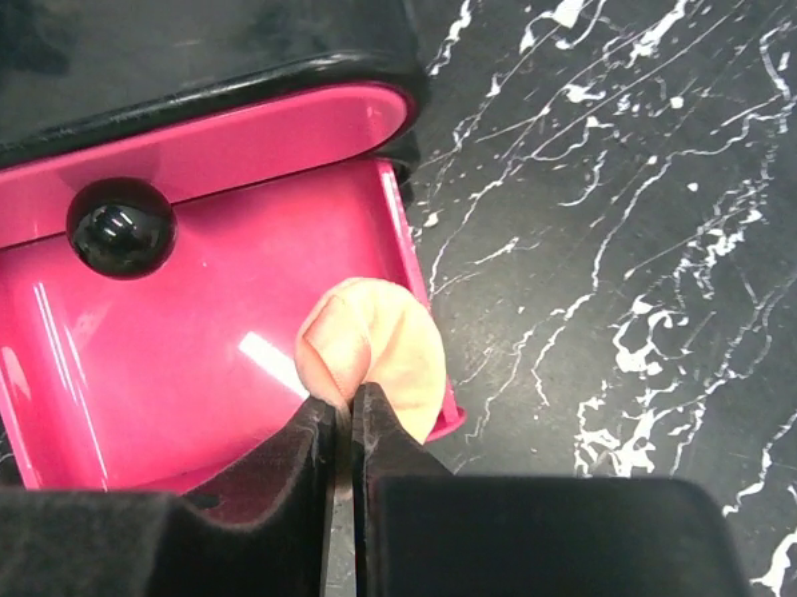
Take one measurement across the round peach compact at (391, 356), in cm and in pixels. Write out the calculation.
Physical span ≈ 3.8 cm
Edges: (305, 322), (446, 378)
Span in pixels = √((446 − 305)² + (378 − 322)²) = 152 px
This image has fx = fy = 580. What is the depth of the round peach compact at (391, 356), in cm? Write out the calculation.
Depth = focal length × physical span ÷ span in pixels = 580 × 3.8 ÷ 152 = 14.5 cm
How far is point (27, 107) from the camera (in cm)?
14.2
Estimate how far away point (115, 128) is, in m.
0.144
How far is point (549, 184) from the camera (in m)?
0.322
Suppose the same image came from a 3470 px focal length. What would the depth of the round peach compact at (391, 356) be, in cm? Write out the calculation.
Depth = focal length × physical span ÷ span in pixels = 3470 × 3.8 ÷ 152 = 86.8 cm
